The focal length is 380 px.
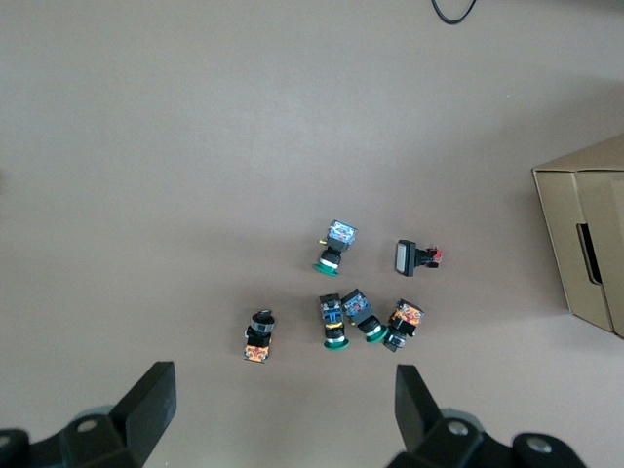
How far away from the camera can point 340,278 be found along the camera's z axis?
22.77 inches

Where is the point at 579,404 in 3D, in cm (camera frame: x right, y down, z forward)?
(44.6, 28.3, 62.8)

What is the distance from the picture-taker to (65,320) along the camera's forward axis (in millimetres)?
572

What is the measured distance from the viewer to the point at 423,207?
566 millimetres

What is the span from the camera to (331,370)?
1.973ft

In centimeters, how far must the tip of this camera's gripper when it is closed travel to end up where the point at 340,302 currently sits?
40.3

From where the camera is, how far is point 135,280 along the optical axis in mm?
567

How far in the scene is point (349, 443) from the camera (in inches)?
24.52

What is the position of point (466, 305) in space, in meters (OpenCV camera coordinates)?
(0.240, 0.111, 0.593)

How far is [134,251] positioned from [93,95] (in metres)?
0.227

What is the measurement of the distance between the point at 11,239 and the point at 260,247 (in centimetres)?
36.7

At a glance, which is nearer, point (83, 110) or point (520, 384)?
point (83, 110)

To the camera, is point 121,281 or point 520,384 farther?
point 520,384

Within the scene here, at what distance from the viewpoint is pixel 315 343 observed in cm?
59.3

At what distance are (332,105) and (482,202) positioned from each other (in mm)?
266

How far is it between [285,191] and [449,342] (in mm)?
354

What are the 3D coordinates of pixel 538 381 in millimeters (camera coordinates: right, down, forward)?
(371, 242, 619)

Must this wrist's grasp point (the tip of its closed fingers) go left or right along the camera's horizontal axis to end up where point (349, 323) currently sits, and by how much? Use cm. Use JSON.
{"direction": "right", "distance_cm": 6.6}

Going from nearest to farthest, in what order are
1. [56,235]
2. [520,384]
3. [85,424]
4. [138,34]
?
1. [85,424]
2. [138,34]
3. [56,235]
4. [520,384]

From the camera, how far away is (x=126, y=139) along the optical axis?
1.753 ft

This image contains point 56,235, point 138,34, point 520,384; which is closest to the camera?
point 138,34

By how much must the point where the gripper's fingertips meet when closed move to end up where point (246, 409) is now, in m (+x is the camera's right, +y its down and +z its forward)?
(-0.100, 0.221, 0.443)

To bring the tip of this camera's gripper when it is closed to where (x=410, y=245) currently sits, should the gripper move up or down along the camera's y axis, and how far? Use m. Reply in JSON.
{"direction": "up", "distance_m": 0.046}

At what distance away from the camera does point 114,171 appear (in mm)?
541

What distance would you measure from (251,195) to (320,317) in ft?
0.704

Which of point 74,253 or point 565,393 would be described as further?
point 565,393

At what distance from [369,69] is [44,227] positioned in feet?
1.722
